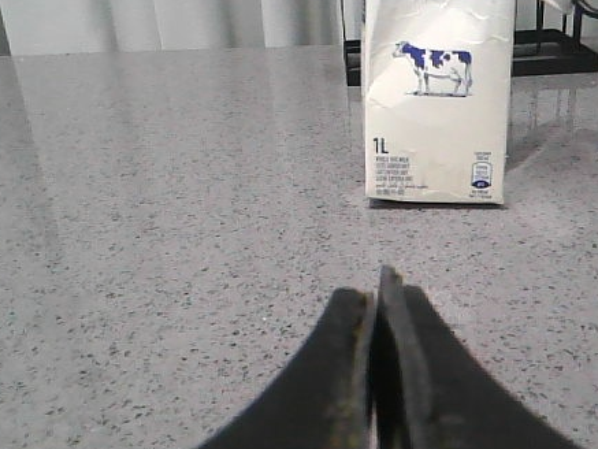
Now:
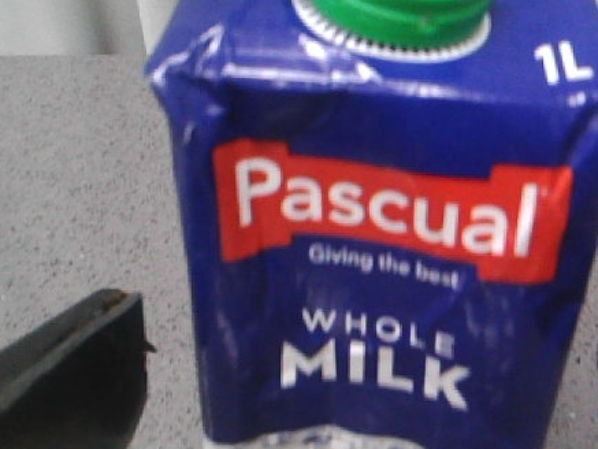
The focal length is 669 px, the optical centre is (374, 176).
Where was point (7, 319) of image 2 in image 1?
[207, 130]
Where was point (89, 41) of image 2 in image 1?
[223, 41]
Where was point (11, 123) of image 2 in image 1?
[182, 73]
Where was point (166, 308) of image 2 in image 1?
[303, 125]
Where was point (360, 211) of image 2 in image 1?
out of view
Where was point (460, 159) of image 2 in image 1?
out of view
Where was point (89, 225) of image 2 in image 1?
[247, 102]
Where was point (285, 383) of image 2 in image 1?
out of view
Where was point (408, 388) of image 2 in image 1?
out of view
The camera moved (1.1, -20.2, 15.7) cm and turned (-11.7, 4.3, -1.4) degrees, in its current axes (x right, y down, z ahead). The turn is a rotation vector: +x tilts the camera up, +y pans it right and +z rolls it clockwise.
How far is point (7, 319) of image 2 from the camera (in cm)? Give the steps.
Match in image 1: (207, 130)
Lens distortion: small
Without the rotation = (207, 130) rotated by (11.7, -4.3, 1.4) degrees = (148, -19)
Parallax in y = -19 − 319 = -338 px
Pixels from centre = -19 − 176 = -195 px
Depth = (focal length × move down − pixels from centre × move ahead) / parallax = (669 × (-20.2) − (-195) × 15.7) / (-338) = (-13513.8 − (-3061.5)) / (-338) = -10452.3 / (-338) = 30.9 cm
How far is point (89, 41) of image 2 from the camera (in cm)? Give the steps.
Match in image 1: (223, 41)
Lens distortion: small
Without the rotation = (223, 41) rotated by (11.7, -4.3, 1.4) degrees = (162, -119)
Parallax in y = -119 − 41 = -160 px
Pixels from centre = -119 − 176 = -295 px
Depth = (focal length × move down − pixels from centre × move ahead) / parallax = (669 × (-20.2) − (-295) × 15.7) / (-160) = (-13513.8 − (-4631.5)) / (-160) = -8882.3 / (-160) = 55.5 cm
